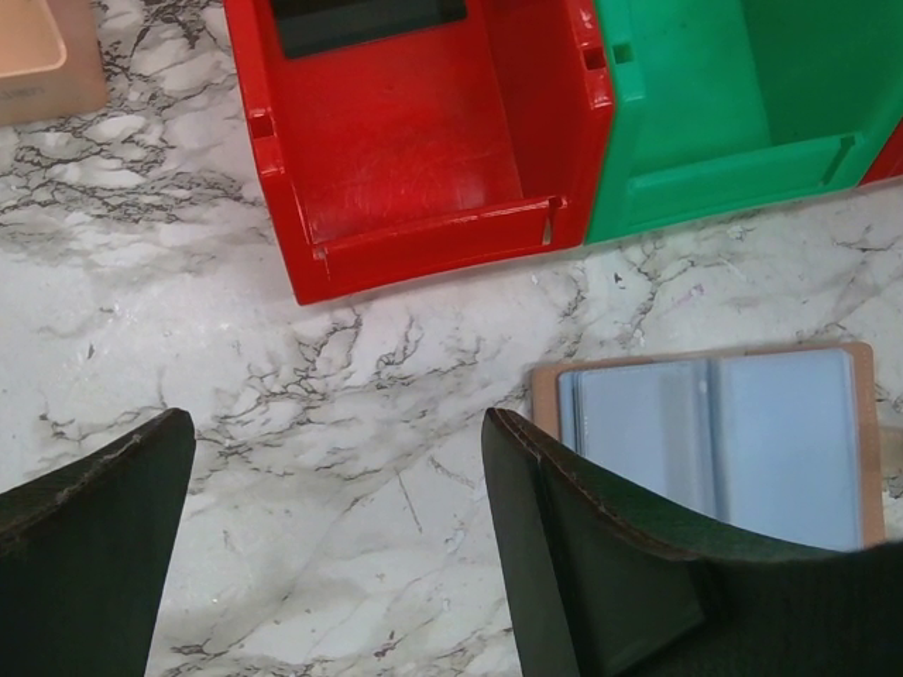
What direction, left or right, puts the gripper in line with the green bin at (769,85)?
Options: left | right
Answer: right
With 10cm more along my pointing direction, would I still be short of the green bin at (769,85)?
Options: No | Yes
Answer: Yes
